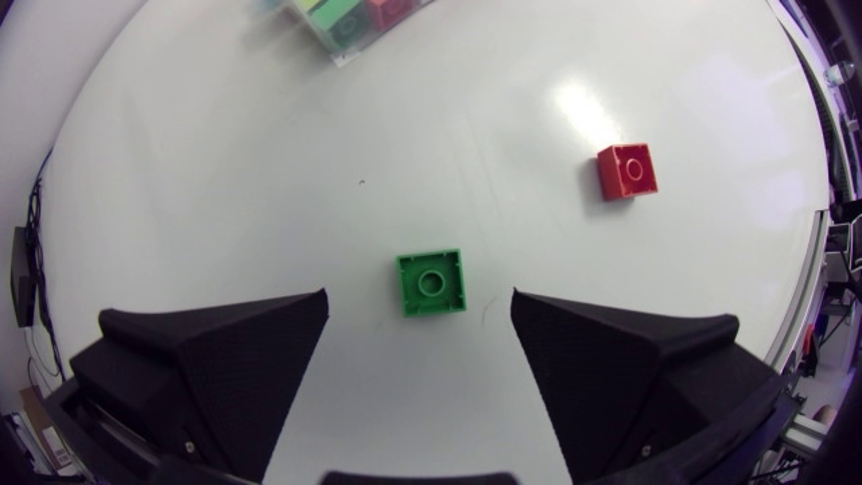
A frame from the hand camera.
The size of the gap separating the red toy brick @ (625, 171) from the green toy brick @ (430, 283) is 10.0 cm.
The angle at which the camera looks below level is 90 degrees.
